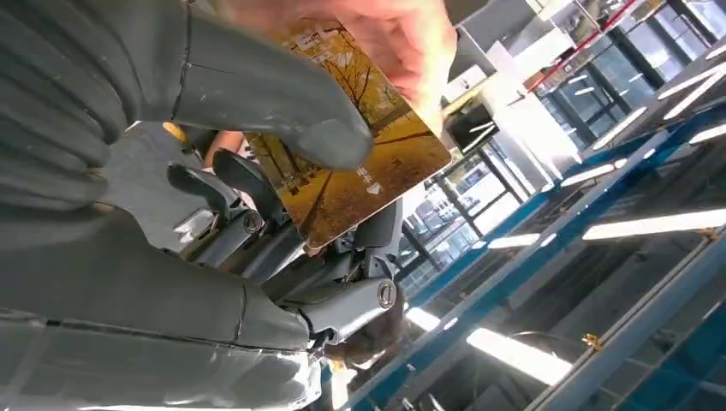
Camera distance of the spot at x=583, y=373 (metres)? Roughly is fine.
2.11 metres.
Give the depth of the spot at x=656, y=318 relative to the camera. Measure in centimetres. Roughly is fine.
212 centimetres.
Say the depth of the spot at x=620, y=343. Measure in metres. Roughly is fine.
2.12 metres.
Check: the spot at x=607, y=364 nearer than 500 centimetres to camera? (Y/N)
Y.
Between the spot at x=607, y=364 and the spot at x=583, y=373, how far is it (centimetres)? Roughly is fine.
15 centimetres.
